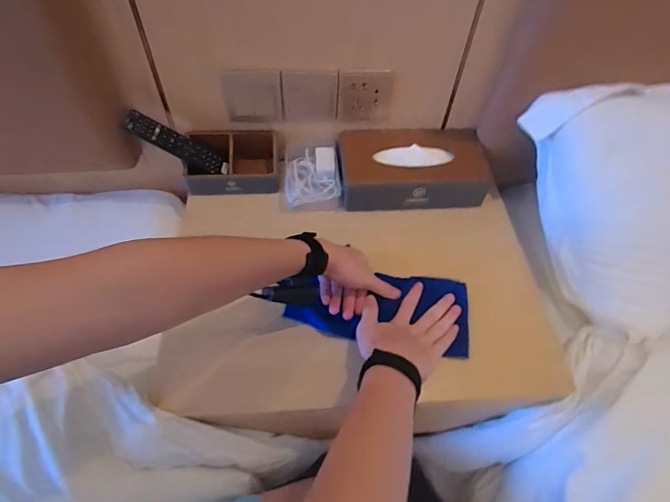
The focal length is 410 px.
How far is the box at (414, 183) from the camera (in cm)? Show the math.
Edges: (339, 172), (489, 167)
Physical span across the view ≈ 25.9 cm
Apparent span = √((489 − 339)² + (172 − 167)²) = 150 px
Distance = focal length × physical span / apparent span = 410 × 25.9 / 150 = 70.8 cm
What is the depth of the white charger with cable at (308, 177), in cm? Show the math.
Edges: (312, 146), (312, 205)
Physical span across the view ≈ 10.0 cm
Apparent span = 205 − 146 = 59 px
Distance = focal length × physical span / apparent span = 410 × 10.0 / 59 = 69.5 cm
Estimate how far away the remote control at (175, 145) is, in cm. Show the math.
Edges: (125, 113), (226, 173)
Physical span across the view ≈ 19.0 cm
Apparent span = √((226 − 125)² + (173 − 113)²) = 117 px
Distance = focal length × physical span / apparent span = 410 × 19.0 / 117 = 66.6 cm
